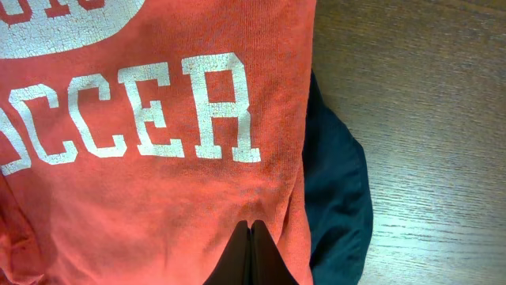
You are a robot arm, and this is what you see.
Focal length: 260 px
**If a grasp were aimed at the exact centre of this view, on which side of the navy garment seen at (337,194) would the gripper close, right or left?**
left

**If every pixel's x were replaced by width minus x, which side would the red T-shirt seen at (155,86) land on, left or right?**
right

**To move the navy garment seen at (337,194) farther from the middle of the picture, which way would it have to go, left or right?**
right

